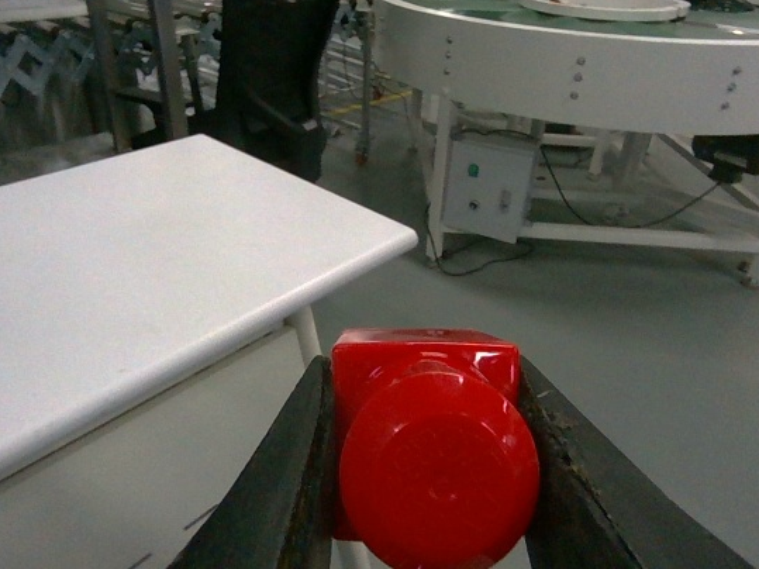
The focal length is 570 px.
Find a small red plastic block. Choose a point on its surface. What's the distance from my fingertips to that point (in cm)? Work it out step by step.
Where the fingertips would meet: pixel (415, 372), depth ≈ 10.1 cm
Small red plastic block: pixel (437, 449), depth ≈ 7.2 cm
Ahead = object depth − fingertip depth = 7.2 − 10.1 = -2.9 cm
Right of the fingertips ≈ 0.0 cm
Down from the fingertips ≈ 0.3 cm
Total distance = √(ahead² + right² + down²) = √((-2.9)² + 0.0² + 0.3²) = 2.9 cm
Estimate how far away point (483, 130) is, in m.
1.876
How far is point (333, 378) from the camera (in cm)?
8.9
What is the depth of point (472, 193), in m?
1.869
